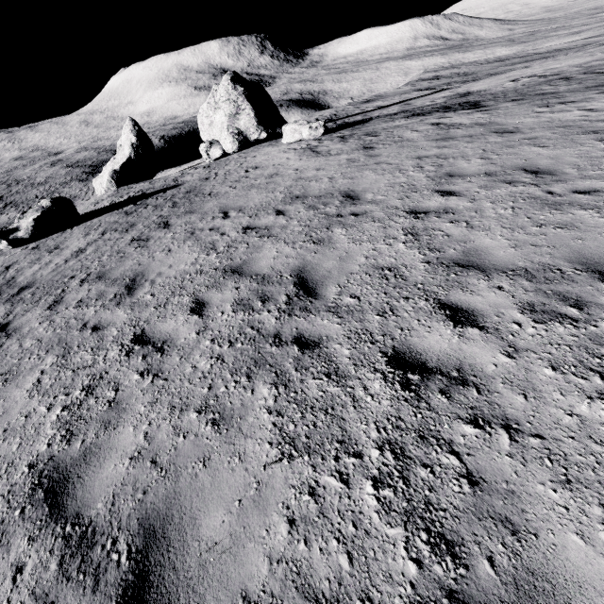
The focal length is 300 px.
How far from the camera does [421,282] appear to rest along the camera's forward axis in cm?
449

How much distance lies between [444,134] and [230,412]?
1218 centimetres

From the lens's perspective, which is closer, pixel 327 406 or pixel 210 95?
pixel 327 406

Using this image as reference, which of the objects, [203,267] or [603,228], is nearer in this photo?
[603,228]

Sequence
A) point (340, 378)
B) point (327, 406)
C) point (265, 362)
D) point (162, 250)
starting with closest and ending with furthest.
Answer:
point (327, 406) → point (340, 378) → point (265, 362) → point (162, 250)

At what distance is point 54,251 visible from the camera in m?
10.8

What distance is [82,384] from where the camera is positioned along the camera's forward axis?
4.38 meters

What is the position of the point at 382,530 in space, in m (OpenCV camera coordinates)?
(0.61, 1.73, 2.29)

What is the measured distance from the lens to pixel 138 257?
8.13 metres

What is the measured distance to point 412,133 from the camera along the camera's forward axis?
40.8 feet

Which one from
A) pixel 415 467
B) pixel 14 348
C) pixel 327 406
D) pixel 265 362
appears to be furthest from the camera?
pixel 14 348

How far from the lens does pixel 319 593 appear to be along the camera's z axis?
2088mm

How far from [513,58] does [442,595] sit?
309 ft

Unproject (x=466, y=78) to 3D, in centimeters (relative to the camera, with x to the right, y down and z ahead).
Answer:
(2617, -3547, 4800)

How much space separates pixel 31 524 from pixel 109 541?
37.7 inches

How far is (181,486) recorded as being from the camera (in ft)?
9.44

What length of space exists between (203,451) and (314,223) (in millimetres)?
5453

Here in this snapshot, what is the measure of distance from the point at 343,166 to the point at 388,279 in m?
7.55

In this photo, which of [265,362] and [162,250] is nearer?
[265,362]

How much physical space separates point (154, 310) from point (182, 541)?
399 cm

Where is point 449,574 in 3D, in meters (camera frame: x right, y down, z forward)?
(0.99, 1.82, 2.02)

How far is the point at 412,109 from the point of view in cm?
1933

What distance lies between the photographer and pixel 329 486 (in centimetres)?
261
